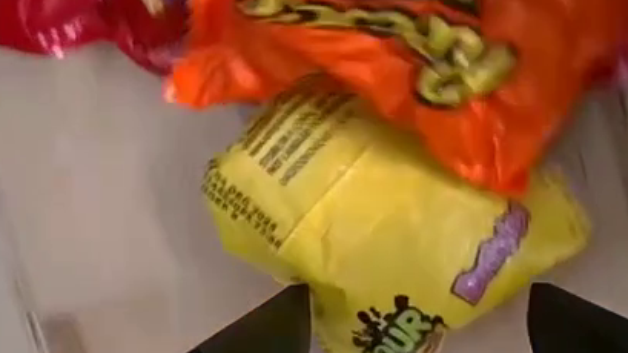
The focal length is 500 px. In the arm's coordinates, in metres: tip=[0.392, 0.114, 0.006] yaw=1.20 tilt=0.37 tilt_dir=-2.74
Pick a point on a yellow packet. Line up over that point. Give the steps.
Yellow packet: pixel (401, 235)
Spot straight below the gripper: (427, 304)
Offset right in the image ≈ -0.003 m
Offset up in the image ≈ 0.016 m
Image right, in the arm's axes = (cos(yaw), sin(yaw)) = (cos(1.20), sin(1.20)) = (0.362, 0.932)
Image up, in the arm's axes = (-sin(yaw), cos(yaw)) = (-0.932, 0.362)
Move = offset right × image right + offset up × image up = -0.003 × (0.362, 0.932) + 0.016 × (-0.932, 0.362) = (-0.016, 0.003) m
New position = tip + move = (0.392, 0.114) + (-0.016, 0.003) = (0.376, 0.117) m
Length of the move = √((-0.016)² + 0.003²) = 0.016 m
Lined up to begin with (within 0.02 m)? 0.016 < 0.02, so yes
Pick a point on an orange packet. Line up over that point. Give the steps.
Orange packet: pixel (447, 20)
Spot straight below the gripper: (427, 304)
Offset right in the image ≈ 0.006 m
Offset up in the image ≈ 0.055 m
Image right, in the arm's axes = (cos(yaw), sin(yaw)) = (cos(1.20), sin(1.20)) = (0.362, 0.932)
Image up, in the arm's axes = (-sin(yaw), cos(yaw)) = (-0.932, 0.362)
Move = offset right × image right + offset up × image up = 0.006 × (0.362, 0.932) + 0.055 × (-0.932, 0.362) = (-0.049, 0.026) m
New position = tip + move = (0.392, 0.114) + (-0.049, 0.026) = (0.343, 0.140) m
Length of the move = √((-0.049)² + 0.026²) = 0.055 m
Lined up to begin with (within 0.02 m)? 0.055 ≥ 0.02, so no
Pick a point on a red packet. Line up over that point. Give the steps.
Red packet: pixel (79, 5)
Spot straight below the gripper: (427, 304)
Offset right in the image ≈ -0.083 m
Offset up in the image ≈ 0.067 m
Image right, in the arm's axes = (cos(yaw), sin(yaw)) = (cos(1.20), sin(1.20)) = (0.362, 0.932)
Image up, in the arm's axes = (-sin(yaw), cos(yaw)) = (-0.932, 0.362)
Move = offset right × image right + offset up × image up = -0.083 × (0.362, 0.932) + 0.067 × (-0.932, 0.362) = (-0.092, -0.053) m
New position = tip + move = (0.392, 0.114) + (-0.092, -0.053) = (0.300, 0.061) m
Length of the move = √((-0.092)² + (-0.053)²) = 0.106 m
Lined up to begin with (within 0.02 m)? 0.106 ≥ 0.02, so no
